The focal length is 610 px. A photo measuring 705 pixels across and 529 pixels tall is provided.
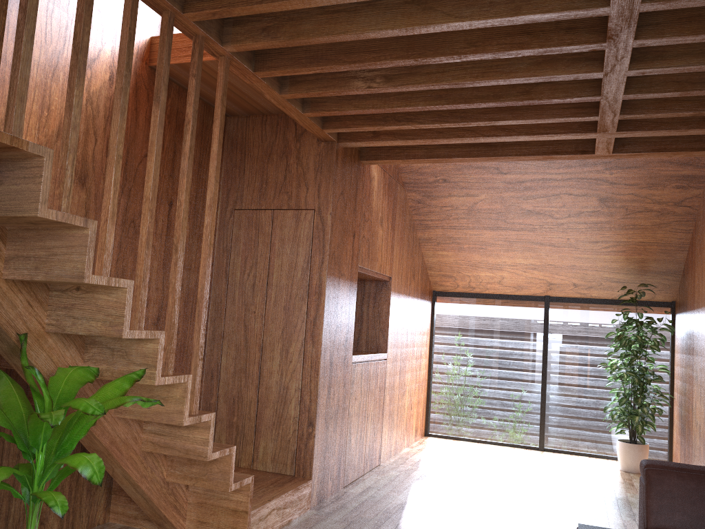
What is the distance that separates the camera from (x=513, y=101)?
10.0 ft

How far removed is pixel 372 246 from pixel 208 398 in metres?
1.62

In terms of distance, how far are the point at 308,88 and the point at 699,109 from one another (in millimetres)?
1957

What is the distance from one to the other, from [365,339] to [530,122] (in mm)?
2502

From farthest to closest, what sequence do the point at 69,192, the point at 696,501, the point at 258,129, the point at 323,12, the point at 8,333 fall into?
the point at 258,129, the point at 696,501, the point at 323,12, the point at 8,333, the point at 69,192

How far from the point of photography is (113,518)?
3.25 metres

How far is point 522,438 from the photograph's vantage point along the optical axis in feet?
20.4

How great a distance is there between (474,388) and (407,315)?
134cm

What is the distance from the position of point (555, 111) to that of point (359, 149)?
150 cm

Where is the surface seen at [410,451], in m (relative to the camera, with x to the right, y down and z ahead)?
(0.45, 1.70, 5.66)

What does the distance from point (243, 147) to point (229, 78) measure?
2.20 ft

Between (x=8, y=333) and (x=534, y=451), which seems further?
(x=534, y=451)

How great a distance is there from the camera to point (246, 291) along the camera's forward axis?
4015 mm

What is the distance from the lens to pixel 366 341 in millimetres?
5197

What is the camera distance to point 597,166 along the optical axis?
4772mm

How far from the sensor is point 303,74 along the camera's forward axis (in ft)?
10.3

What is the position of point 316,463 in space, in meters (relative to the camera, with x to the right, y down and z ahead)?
(-0.29, 1.21, 3.78)

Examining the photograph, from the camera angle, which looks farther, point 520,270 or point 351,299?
point 520,270

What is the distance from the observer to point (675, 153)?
371 centimetres

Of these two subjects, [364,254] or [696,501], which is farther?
[364,254]

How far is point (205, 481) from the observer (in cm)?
287

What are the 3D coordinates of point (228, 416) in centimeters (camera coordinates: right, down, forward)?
(-87, 96, 395)

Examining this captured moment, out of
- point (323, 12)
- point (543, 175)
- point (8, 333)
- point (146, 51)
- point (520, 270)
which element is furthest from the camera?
point (520, 270)
